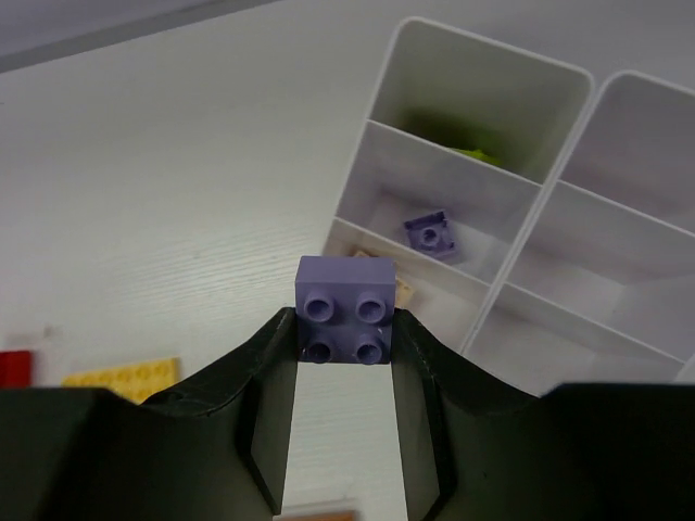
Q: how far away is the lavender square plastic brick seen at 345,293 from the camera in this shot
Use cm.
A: That's 13.5 centimeters.
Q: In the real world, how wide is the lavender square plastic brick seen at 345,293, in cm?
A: I'd estimate 3.1 centimeters.
